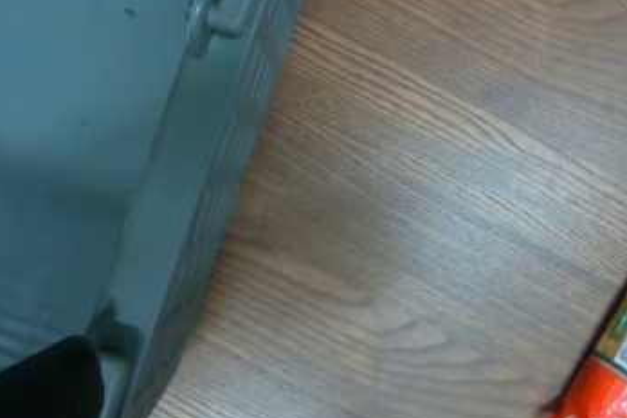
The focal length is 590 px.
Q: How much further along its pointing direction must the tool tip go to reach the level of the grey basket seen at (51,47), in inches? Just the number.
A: 13.1
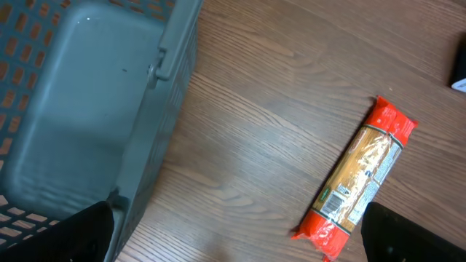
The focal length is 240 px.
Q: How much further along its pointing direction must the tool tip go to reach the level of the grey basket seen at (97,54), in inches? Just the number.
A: 14.2
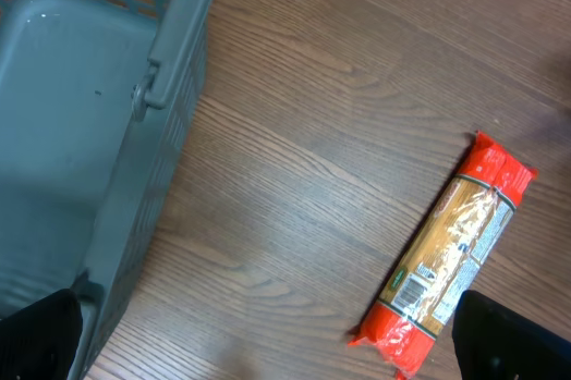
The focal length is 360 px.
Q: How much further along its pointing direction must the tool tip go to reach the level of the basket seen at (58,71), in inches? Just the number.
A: 14.1
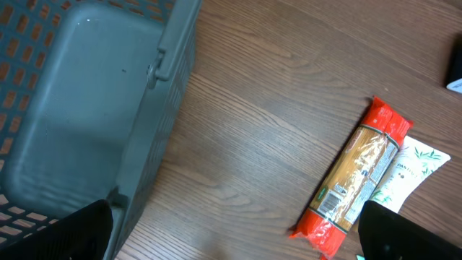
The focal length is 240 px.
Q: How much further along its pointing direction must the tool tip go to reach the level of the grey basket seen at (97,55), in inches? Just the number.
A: 14.2
